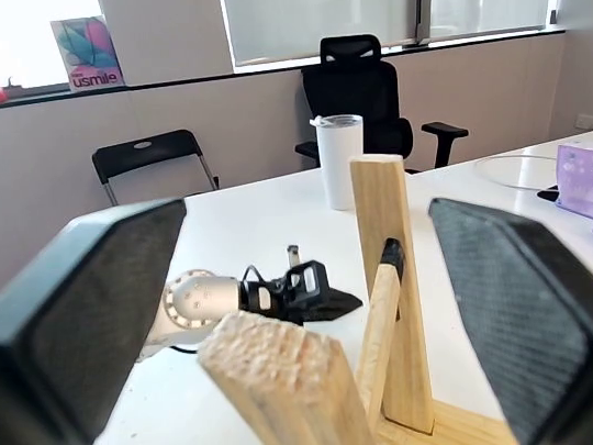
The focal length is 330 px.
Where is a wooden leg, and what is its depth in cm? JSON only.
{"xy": [286, 376], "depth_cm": 8.8}
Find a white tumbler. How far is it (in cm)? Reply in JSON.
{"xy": [339, 132], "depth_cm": 56.5}
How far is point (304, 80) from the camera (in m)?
1.511
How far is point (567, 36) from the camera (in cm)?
199.5
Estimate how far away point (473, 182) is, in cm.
70.9
